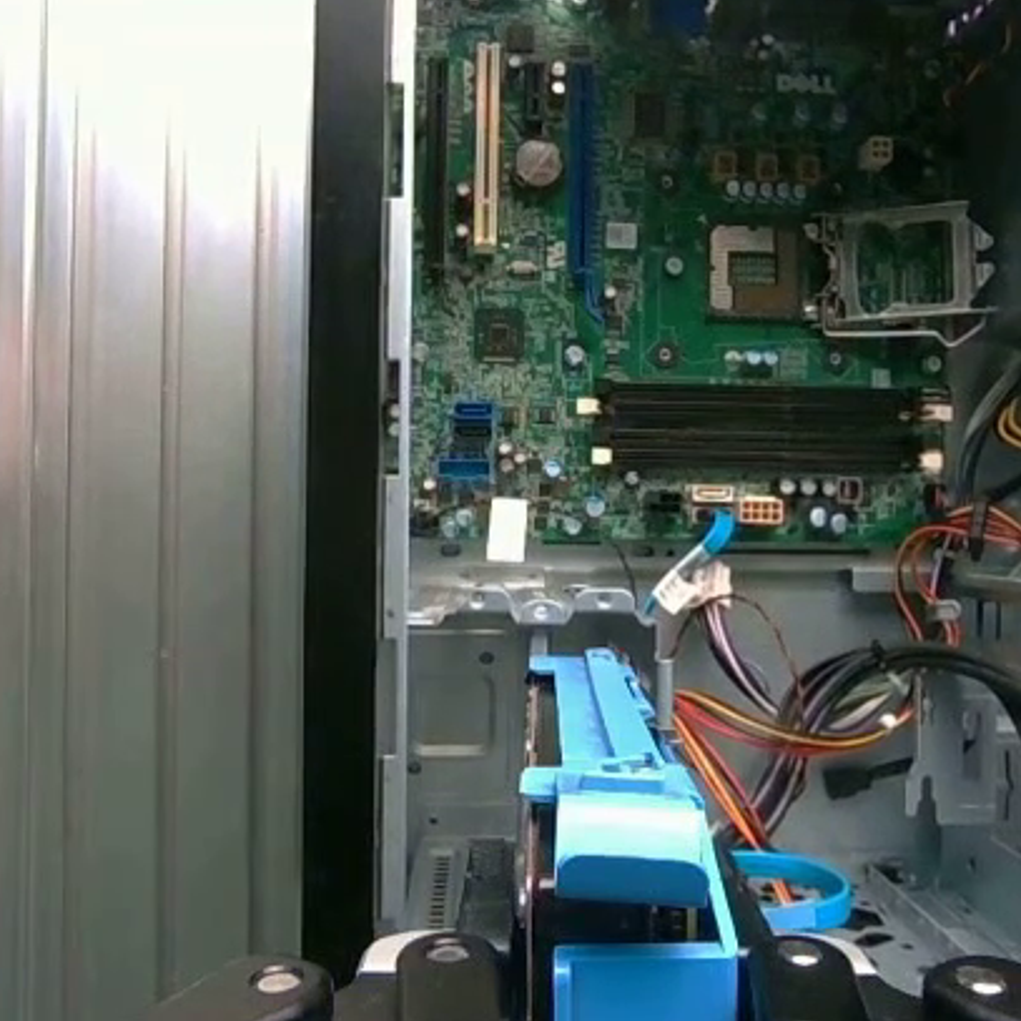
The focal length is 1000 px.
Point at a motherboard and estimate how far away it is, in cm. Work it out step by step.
Position in the image: (698, 249)
Edge pixels: (692, 530), (705, 14)
Size in pixels = sqrt((705 - 692)**2 + (530 - 14)**2) = 516 px
Real size ~ 22.4 cm
Depth = focal length * real size / size in pixels = 1000 * 22.4 / 516 = 43.4 cm
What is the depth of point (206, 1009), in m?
0.098
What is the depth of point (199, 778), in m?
0.431
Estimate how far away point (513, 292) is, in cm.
42.2
